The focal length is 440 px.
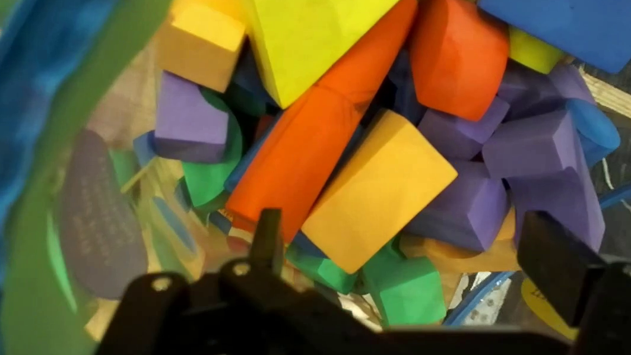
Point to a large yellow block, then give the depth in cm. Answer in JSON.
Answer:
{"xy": [328, 18], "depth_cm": 20.6}

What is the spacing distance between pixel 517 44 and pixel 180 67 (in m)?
0.18

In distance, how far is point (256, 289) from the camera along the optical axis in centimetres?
10.5

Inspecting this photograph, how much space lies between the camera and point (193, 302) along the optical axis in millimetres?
108

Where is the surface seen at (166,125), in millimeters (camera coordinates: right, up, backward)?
(-77, 27, -227)

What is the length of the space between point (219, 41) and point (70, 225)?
0.361ft

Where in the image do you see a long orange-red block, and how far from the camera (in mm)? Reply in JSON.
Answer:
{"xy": [322, 143], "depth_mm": 214}

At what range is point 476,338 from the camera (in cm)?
9.2

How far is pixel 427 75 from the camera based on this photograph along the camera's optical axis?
224 mm

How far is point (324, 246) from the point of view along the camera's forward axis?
0.22 m

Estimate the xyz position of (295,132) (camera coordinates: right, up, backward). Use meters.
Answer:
(-0.010, 0.022, -0.213)

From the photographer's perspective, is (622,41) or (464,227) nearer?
(622,41)

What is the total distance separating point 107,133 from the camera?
1.165ft

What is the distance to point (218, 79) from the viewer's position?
22.6cm

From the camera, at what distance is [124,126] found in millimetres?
355

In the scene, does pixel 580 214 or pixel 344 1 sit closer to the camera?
pixel 344 1

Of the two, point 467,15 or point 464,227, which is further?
point 464,227

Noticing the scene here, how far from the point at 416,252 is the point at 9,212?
248 mm

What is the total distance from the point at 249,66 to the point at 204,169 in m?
0.07

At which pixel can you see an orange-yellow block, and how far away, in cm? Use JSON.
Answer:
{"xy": [381, 190], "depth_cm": 21.1}
